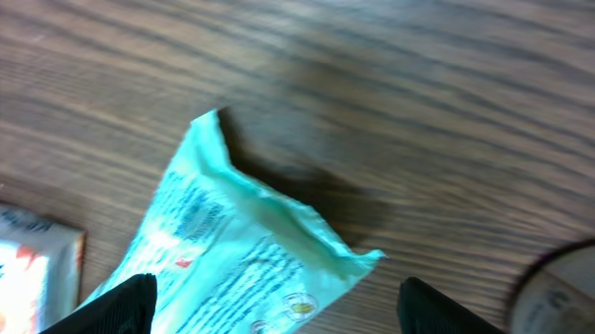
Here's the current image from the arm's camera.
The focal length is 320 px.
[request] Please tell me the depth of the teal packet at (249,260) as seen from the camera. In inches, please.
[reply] 4.3
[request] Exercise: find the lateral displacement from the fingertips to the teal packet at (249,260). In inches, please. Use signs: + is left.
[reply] 0.4
